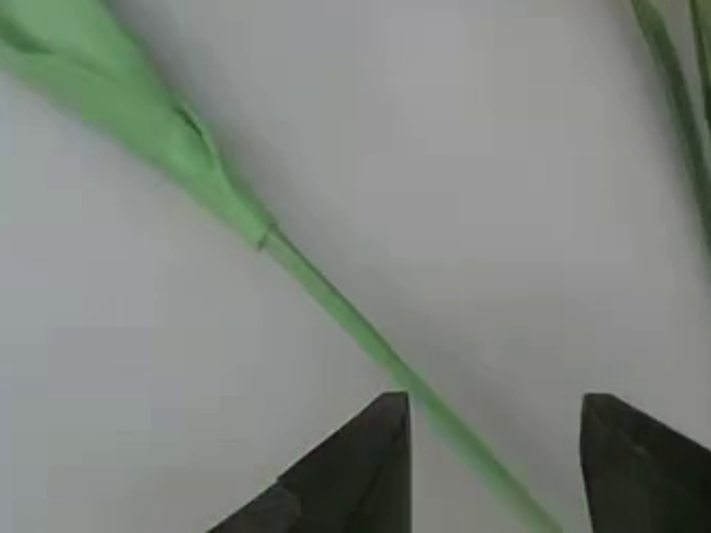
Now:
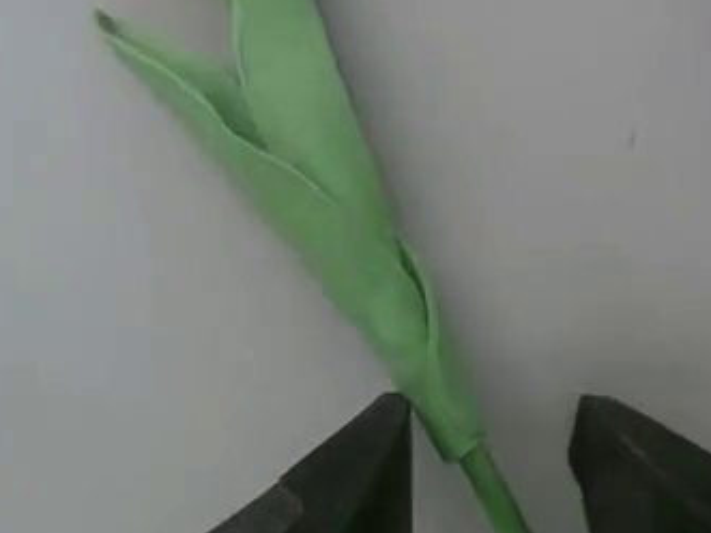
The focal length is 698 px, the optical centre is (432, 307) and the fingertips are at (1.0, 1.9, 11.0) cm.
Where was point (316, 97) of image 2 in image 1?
[71, 1]
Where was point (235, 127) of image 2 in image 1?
[18, 44]
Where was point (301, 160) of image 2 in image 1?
[76, 55]
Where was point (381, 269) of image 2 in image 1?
[164, 121]
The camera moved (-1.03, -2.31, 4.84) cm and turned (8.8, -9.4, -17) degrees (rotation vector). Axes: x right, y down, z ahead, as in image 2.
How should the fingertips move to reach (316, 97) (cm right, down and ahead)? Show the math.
Match in image 1: (71, 1)
Lens distortion: too large to triangulate
Depth by eye ~ 11.0 cm
Right of the camera = (x - centre x) * depth / focal length = (316 - 432) * 11.0 / 698 = -1.8 cm
Down from the camera = (y - centre y) * depth / focal length = (97 - 307) * 11.0 / 698 = -3.3 cm
Offset = (right, down, depth) - fingertips = (-1.8, -3.3, 11.0) - (1.0, 1.9, 11.0) = (-2.8, -5.2, 0.0) cm
Would the fingertips close on that exact spot? no
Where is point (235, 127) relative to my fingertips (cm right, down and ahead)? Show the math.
Match in image 1: (18, 44)
Lens distortion: too large to triangulate
Depth by eye ~ 11.5 cm
Right of the camera = (x - centre x) * depth / focal length = (235 - 432) * 11.5 / 698 = -3.2 cm
Down from the camera = (y - centre y) * depth / focal length = (127 - 307) * 11.5 / 698 = -3.0 cm
Offset = (right, down, depth) - fingertips = (-3.2, -3.0, 11.5) - (1.0, 1.9, 11.0) = (-4.2, -4.9, 0.5) cm
Would the fingertips close on that exact spot? no
